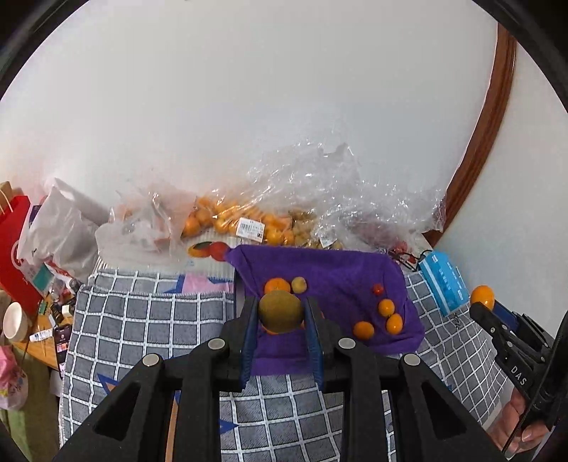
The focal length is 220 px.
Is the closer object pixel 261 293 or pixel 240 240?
pixel 261 293

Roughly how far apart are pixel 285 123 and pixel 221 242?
0.890 ft

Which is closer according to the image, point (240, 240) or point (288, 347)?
point (288, 347)

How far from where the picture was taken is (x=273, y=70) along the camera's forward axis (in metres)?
0.302

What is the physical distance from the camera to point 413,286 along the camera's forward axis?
43.3 centimetres

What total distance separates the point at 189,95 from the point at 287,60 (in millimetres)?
191

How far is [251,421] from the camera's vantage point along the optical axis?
21.0cm

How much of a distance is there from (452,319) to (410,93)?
544 mm

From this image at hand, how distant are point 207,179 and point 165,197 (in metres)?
0.136

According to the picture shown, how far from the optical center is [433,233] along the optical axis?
0.644 metres

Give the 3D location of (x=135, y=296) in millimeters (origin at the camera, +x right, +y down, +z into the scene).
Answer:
(-235, 81, 292)

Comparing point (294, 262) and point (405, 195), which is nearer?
point (294, 262)

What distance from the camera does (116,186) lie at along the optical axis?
1.300 feet

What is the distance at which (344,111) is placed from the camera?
14.81 inches

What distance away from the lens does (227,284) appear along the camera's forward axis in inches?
14.02

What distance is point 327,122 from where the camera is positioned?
0.391 metres

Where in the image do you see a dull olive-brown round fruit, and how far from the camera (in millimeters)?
[280,311], 109 millimeters

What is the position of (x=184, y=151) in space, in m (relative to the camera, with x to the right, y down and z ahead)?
(-0.196, -0.193, 0.387)
